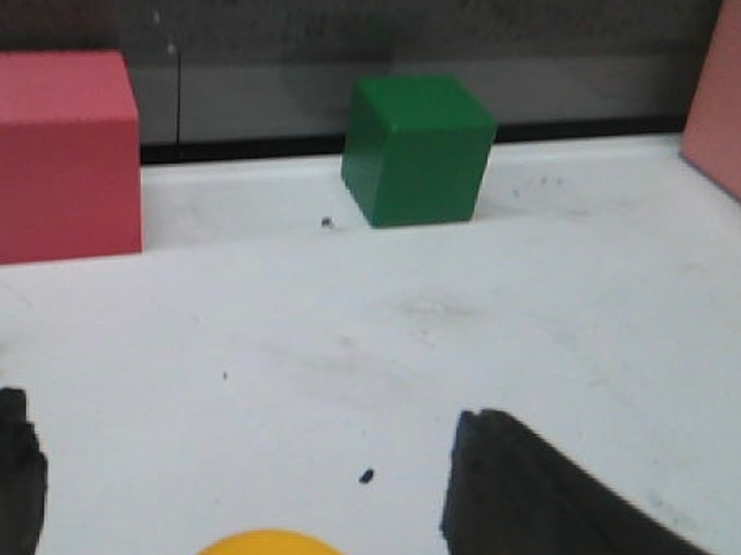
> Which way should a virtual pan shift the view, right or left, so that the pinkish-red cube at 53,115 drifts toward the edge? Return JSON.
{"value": "right"}
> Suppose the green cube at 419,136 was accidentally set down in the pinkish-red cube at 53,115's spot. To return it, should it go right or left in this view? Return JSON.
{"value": "right"}
